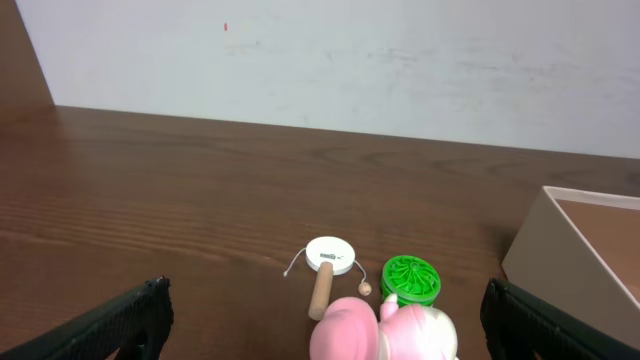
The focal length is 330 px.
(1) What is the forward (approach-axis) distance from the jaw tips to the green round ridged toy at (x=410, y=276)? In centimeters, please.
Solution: 15.3 centimeters.
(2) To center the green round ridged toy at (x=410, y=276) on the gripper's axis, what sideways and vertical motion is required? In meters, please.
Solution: 0.079 meters right / 0.133 meters down.
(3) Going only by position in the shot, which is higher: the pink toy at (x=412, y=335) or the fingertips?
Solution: The fingertips.
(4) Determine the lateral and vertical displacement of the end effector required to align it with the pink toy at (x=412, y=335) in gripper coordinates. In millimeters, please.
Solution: 63 millimeters right / 122 millimeters down.
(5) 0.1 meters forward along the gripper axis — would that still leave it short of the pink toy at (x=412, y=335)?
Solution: No.
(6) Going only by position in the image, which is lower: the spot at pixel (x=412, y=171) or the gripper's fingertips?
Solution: The gripper's fingertips.
